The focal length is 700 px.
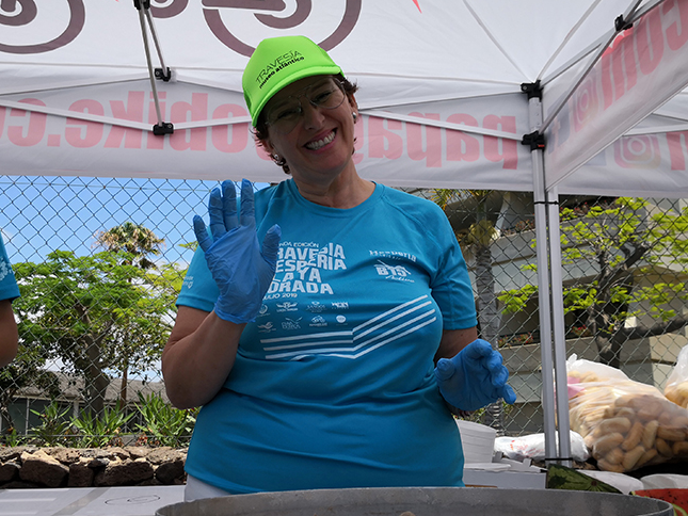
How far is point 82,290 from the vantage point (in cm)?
703

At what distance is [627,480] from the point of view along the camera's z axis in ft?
10.1

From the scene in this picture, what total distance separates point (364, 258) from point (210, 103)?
6.67 ft

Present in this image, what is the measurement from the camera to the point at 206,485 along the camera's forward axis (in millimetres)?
1329

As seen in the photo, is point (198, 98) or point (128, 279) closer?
point (198, 98)

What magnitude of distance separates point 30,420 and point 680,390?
5.53 metres

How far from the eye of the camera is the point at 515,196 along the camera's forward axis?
31.6 ft

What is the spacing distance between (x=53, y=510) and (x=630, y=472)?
9.18 feet

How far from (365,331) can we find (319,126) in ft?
1.49

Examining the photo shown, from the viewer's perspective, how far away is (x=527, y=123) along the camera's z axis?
3.37 m

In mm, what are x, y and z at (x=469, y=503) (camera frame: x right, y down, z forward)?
(171, 335, 962)

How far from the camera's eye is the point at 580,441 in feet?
11.7

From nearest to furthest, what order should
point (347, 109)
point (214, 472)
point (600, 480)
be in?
point (214, 472)
point (347, 109)
point (600, 480)

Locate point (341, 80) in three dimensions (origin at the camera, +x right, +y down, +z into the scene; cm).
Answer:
(-1, -40, 160)

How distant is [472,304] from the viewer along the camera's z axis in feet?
5.28

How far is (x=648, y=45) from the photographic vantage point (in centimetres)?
248

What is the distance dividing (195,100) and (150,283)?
4.44 meters

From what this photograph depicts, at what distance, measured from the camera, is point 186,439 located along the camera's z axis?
21.4ft

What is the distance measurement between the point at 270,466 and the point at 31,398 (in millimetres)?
6032

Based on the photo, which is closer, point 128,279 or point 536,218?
point 536,218

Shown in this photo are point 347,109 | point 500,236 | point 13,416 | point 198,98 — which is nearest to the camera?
point 347,109

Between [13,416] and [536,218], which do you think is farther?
[13,416]

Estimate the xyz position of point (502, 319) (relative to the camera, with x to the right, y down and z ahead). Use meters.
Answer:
(2.36, 0.92, 10.62)
